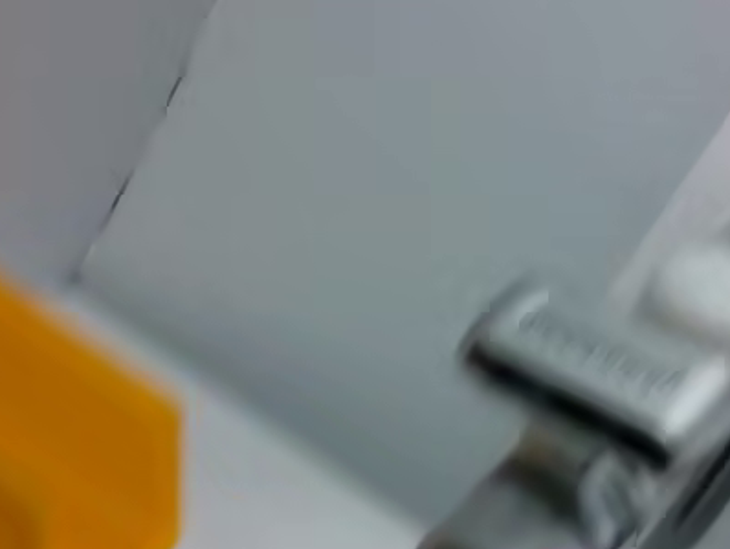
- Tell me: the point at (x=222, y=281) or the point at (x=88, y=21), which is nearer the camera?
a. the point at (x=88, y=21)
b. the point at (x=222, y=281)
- a
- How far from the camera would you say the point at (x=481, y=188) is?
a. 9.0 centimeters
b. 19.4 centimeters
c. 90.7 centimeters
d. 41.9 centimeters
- c
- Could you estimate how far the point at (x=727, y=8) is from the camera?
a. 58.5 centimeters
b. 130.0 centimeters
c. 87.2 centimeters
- c
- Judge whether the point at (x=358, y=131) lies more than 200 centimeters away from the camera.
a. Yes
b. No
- b
